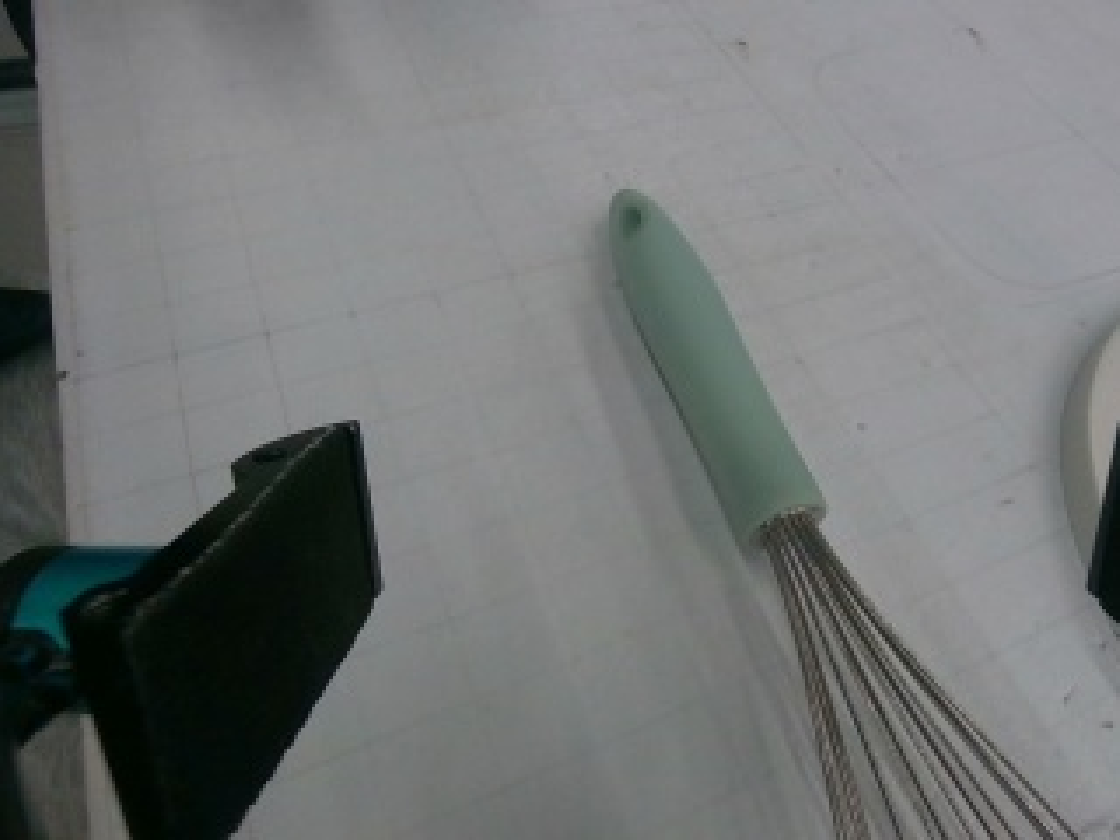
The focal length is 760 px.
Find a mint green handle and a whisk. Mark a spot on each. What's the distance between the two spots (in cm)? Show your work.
Mint green handle: pixel (761, 477), depth ≈ 17.5 cm
Whisk: pixel (922, 778), depth ≈ 16.8 cm
Offset in the image plane ≈ 7.5 cm
Depth offset = 17.5 - 16.8 = 0.7 cm
Distance = √(offset in the image plane² + depth offset²) = √(7.5² + 0.7²) = 7.5 cm
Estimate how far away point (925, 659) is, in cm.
18.3
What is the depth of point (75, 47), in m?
0.270
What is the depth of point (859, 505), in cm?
20.5
